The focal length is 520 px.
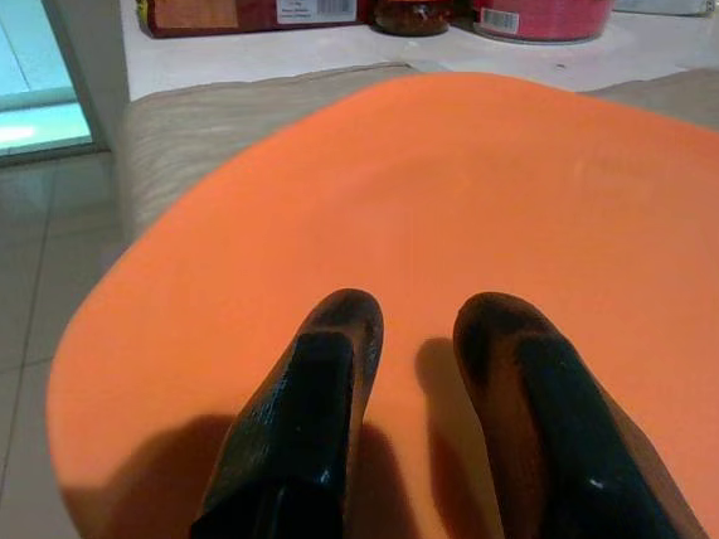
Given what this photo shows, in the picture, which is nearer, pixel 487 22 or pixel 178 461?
pixel 178 461

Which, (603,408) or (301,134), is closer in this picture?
(603,408)

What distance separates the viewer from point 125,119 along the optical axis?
28.2cm

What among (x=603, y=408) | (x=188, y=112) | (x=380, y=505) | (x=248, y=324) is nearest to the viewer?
(x=603, y=408)

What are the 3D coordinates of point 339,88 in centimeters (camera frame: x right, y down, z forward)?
(-1.2, -10.5, 29.7)

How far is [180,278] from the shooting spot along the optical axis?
13.8cm

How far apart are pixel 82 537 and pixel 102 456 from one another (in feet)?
0.047

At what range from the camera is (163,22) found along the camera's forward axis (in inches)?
15.15

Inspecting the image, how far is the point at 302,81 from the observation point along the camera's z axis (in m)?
0.310

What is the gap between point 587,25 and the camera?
36.9 centimetres

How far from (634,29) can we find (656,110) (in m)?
0.195

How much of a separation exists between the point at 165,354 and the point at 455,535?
0.239 ft

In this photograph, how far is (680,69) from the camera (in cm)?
32.5

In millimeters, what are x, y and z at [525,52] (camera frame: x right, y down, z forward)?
(119, -155, 359)

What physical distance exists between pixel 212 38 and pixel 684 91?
327 millimetres

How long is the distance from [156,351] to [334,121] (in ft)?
0.406

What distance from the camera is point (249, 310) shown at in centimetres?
13.2

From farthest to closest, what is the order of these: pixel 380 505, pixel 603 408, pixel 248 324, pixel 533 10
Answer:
pixel 533 10 > pixel 248 324 > pixel 380 505 > pixel 603 408

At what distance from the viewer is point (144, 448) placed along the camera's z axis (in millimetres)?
98

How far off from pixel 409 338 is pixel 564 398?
0.199ft

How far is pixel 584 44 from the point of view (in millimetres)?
375

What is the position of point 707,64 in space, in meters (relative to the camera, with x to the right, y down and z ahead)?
(0.233, -0.137, 0.331)
